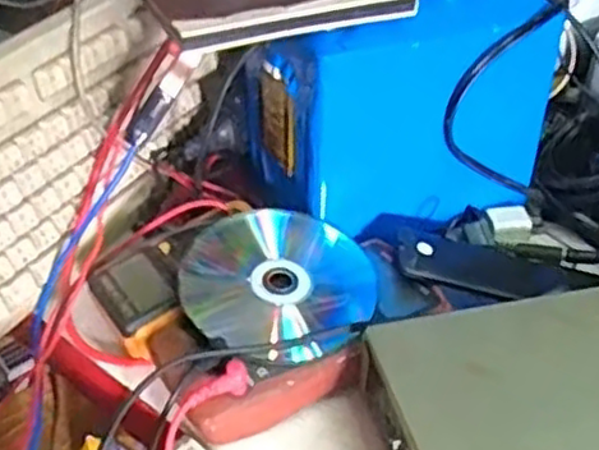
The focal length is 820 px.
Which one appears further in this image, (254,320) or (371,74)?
(254,320)

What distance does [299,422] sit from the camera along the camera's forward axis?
0.47m

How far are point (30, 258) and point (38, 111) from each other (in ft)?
0.29

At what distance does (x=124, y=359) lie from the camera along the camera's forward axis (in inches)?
19.56

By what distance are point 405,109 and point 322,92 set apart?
0.214ft

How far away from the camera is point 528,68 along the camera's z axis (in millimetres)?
532

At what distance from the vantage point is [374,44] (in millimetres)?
481

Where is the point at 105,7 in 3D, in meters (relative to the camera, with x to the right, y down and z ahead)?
(-0.120, -0.136, 0.527)

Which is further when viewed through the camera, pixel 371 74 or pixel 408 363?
pixel 371 74

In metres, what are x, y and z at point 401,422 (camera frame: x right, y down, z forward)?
(0.051, 0.098, 0.404)

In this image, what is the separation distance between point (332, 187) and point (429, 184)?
7.6cm

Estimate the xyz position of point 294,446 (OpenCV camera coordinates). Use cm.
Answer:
(-0.3, 12.3, 45.3)

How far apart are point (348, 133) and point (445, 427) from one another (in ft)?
0.64

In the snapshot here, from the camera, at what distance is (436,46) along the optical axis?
50.0cm

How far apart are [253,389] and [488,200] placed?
0.24 m

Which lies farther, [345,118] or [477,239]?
[477,239]

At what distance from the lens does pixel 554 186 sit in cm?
59.1

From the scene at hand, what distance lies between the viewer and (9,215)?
49.2cm

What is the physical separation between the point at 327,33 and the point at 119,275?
0.19m

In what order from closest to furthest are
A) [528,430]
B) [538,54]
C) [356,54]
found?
[528,430]
[356,54]
[538,54]

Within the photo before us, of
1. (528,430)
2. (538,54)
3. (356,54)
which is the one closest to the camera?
(528,430)

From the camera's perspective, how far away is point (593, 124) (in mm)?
627

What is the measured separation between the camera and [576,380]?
0.42 metres
